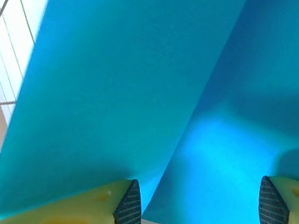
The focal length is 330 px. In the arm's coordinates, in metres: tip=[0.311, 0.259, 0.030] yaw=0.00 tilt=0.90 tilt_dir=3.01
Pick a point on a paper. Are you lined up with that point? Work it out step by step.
Paper: at (176, 36)
Spot straight below the gripper: (236, 174)
Offset right in the picture ≈ -0.002 m
Offset up in the picture ≈ 0.047 m
Picture right, in the arm's axes = (cos(yaw), sin(yaw)) = (cos(0.00), sin(0.00)) = (1.000, 0.000)
Picture up, in the arm's axes = (-sin(yaw), cos(yaw)) = (0.000, 1.000)
Move = offset right × picture right + offset up × picture up = -0.002 × (1.000, 0.000) + 0.047 × (0.000, 1.000) = (-0.002, 0.047) m
New position = tip + move = (0.311, 0.259) + (-0.002, 0.047) = (0.309, 0.306) m
Length of the move = √((-0.002)² + 0.047²) = 0.047 m
Lined up (within 0.02 m)? 0.047 ≥ 0.02, so no
